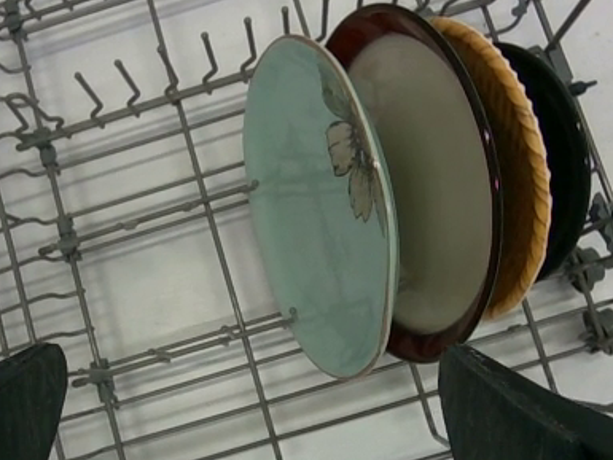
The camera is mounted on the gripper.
After exchanging the two side halves of this picture, would the left half contain the ribbed tan plate at (508,105)?
A: no
B: yes
Answer: B: yes
Because of the black plate at (564,137), which side of the frame is the risky lane, left or right?
A: right
B: left
Answer: A: right
